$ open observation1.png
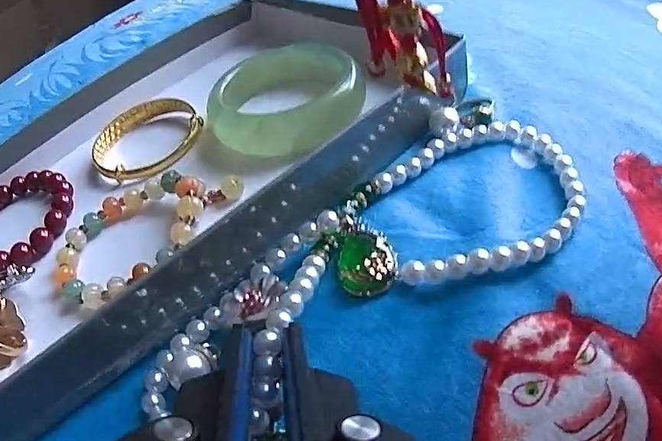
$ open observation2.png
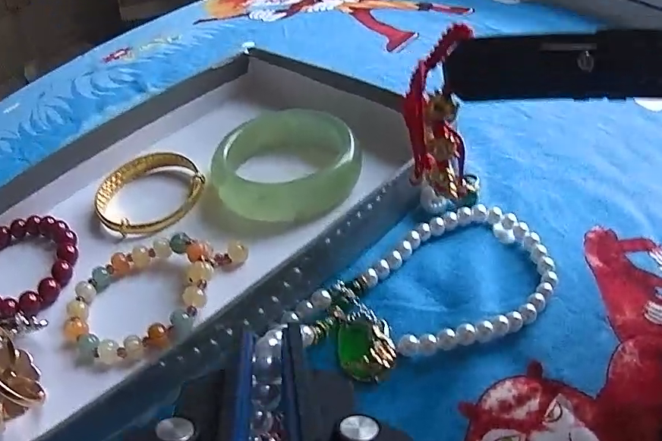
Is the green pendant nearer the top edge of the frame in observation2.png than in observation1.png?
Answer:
no
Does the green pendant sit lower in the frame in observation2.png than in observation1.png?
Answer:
yes
